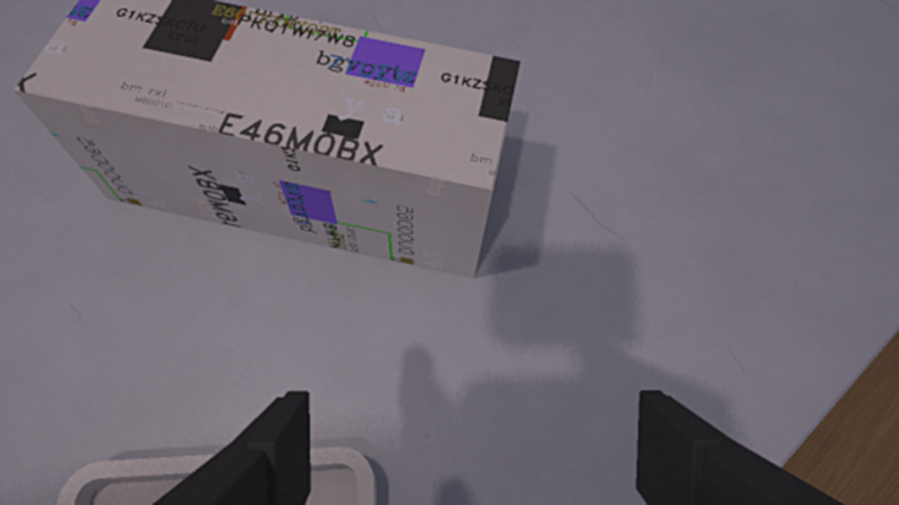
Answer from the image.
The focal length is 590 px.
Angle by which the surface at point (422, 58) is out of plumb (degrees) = 90
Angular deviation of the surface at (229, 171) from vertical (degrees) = 0
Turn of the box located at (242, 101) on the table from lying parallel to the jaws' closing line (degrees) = 13
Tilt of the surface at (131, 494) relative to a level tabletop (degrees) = 0
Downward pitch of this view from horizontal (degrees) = 63
